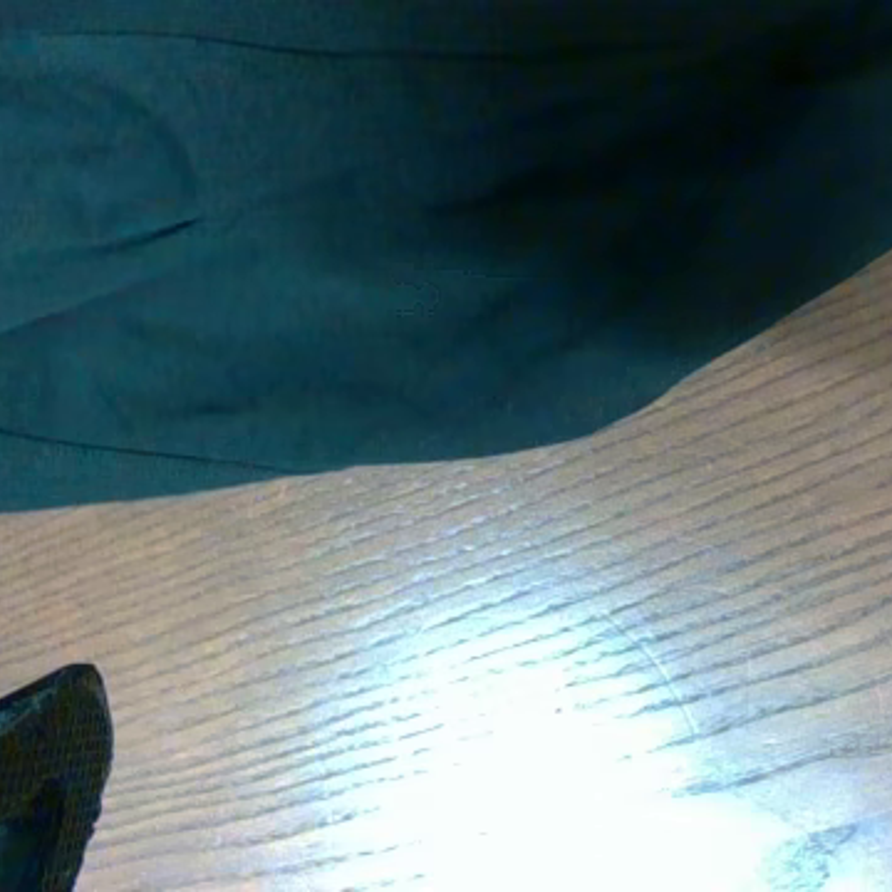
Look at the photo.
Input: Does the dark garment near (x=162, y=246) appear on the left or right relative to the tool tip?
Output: left
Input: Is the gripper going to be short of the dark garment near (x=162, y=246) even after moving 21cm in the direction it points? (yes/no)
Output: no
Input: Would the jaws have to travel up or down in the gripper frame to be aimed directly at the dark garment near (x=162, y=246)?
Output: up
